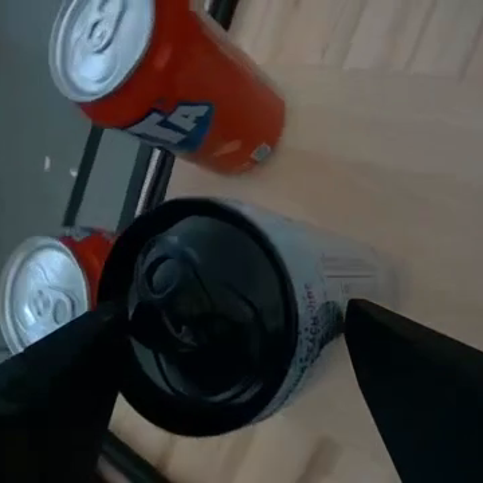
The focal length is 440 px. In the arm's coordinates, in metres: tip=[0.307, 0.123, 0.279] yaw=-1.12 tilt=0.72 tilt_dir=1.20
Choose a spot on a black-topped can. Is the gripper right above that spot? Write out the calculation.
Black-topped can: pixel (235, 281)
Spot straight below the gripper: (241, 320)
Offset right in the image ≈ 0.007 m
Offset up in the image ≈ 0.009 m
Image right, in the arm's axes = (cos(yaw), sin(yaw)) = (cos(-1.12), sin(-1.12)) = (0.436, -0.900)
Image up, in the arm's axes = (-sin(yaw), cos(yaw)) = (0.900, 0.436)
Move = offset right · image right + offset up · image up = 0.007 · (0.436, -0.900) + 0.009 · (0.900, 0.436) = (0.011, -0.002) m
Goal = tip + move = (0.307, 0.123) + (0.011, -0.002) = (0.318, 0.121) m
Length of the move = √(0.011² + (-0.002)²) = 0.011 m
Lined up (within 0.02 m)? 0.011 < 0.02, so yes
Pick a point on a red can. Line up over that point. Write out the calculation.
Red can: pixel (54, 267)
Spot straight below the gripper: (241, 320)
Offset right in the image ≈ -0.092 m
Offset up in the image ≈ 0.020 m
Image right, in the arm's axes = (cos(yaw), sin(yaw)) = (cos(-1.12), sin(-1.12)) = (0.436, -0.900)
Image up, in the arm's axes = (-sin(yaw), cos(yaw)) = (0.900, 0.436)
Move = offset right · image right + offset up · image up = -0.092 · (0.436, -0.900) + 0.020 · (0.900, 0.436) = (-0.022, 0.092) m
Goal = tip + move = (0.307, 0.123) + (-0.022, 0.092) = (0.285, 0.215) m
Length of the move = √((-0.022)² + 0.092²) = 0.095 m
Already lined up (within 0.02 m)? 0.095 ≥ 0.02, so no
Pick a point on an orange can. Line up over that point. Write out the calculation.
Orange can: pixel (161, 79)
Spot straight below the gripper: (241, 320)
Offset right in the image ≈ -0.043 m
Offset up in the image ≈ 0.090 m
Image right, in the arm's axes = (cos(yaw), sin(yaw)) = (cos(-1.12), sin(-1.12)) = (0.436, -0.900)
Image up, in the arm's axes = (-sin(yaw), cos(yaw)) = (0.900, 0.436)
Move = offset right · image right + offset up · image up = -0.043 · (0.436, -0.900) + 0.090 · (0.900, 0.436) = (0.062, 0.078) m
Goal = tip + move = (0.307, 0.123) + (0.062, 0.078) = (0.369, 0.201) m
Length of the move = √(0.062² + 0.078²) = 0.100 m
Already lined up (within 0.02 m)? 0.100 ≥ 0.02, so no
